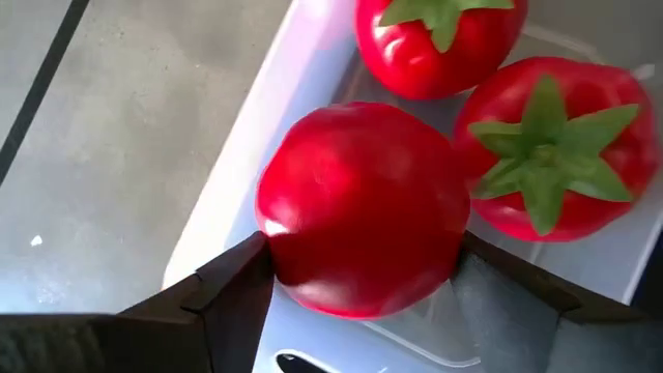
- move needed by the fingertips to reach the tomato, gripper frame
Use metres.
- 0.003 meters left, then 0.023 meters up, then 0.020 meters back
